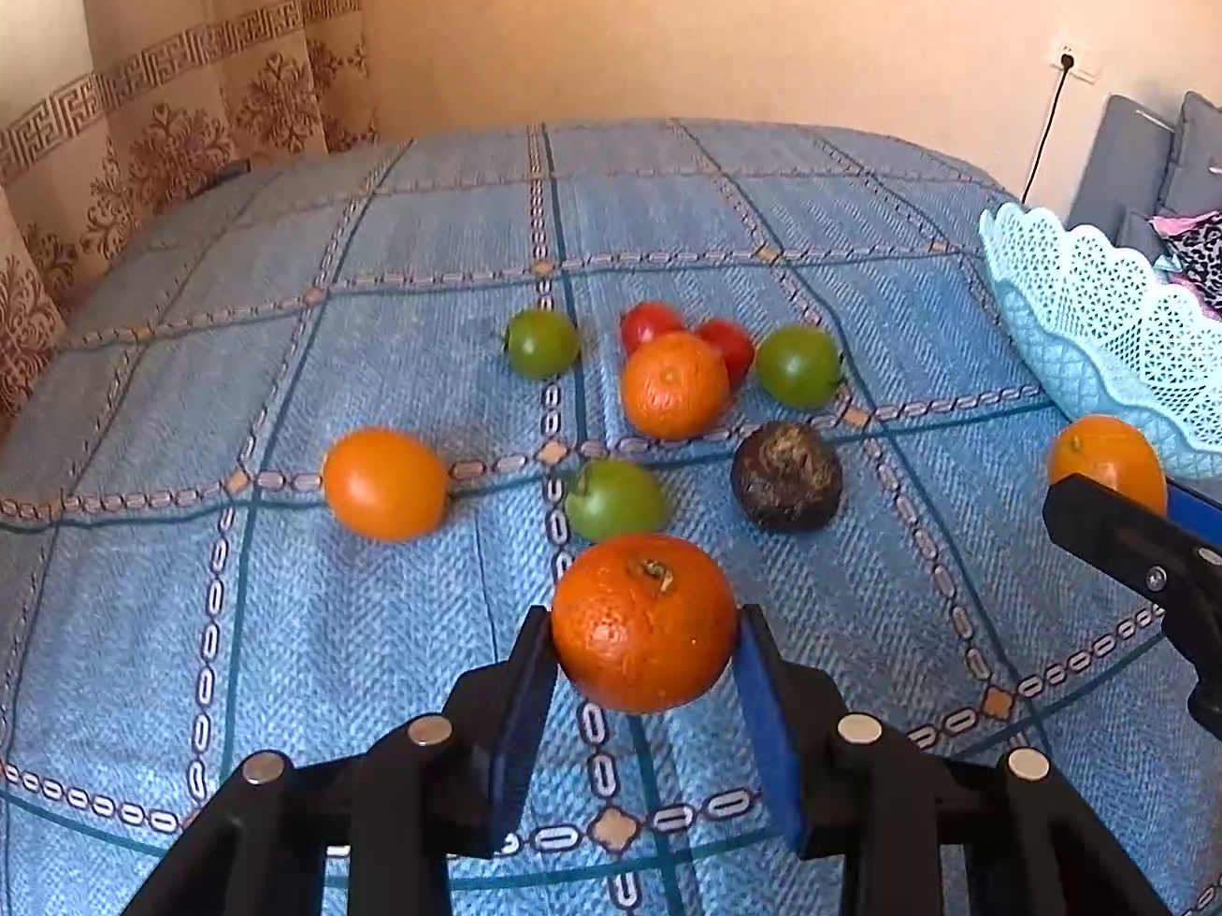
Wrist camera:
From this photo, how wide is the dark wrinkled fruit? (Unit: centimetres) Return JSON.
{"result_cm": 3.8}
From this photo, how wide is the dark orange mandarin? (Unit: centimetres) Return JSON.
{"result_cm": 3.6}
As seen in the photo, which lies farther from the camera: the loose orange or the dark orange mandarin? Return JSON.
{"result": "loose orange"}
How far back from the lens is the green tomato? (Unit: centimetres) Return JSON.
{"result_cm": 17.1}
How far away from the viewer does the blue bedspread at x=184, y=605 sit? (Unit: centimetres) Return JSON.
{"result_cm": 15.1}
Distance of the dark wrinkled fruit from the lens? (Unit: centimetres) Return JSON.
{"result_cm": 18.2}
